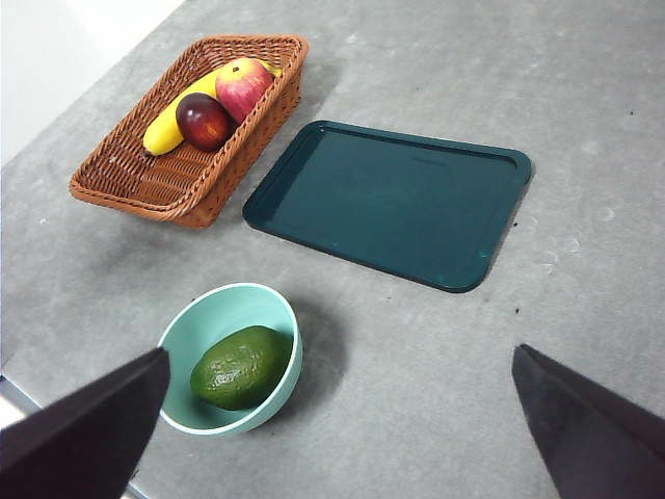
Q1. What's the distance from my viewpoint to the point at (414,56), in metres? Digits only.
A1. 0.591

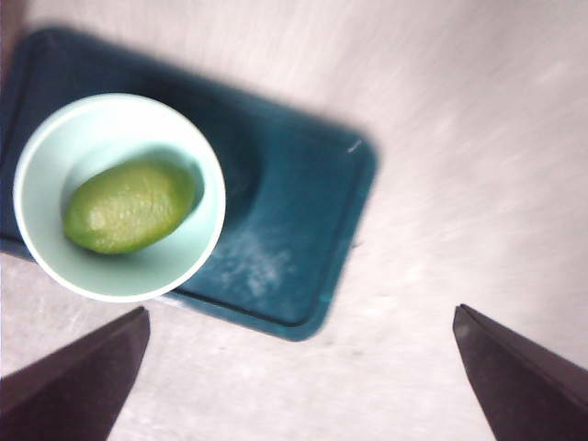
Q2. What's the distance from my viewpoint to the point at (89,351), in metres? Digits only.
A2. 0.094

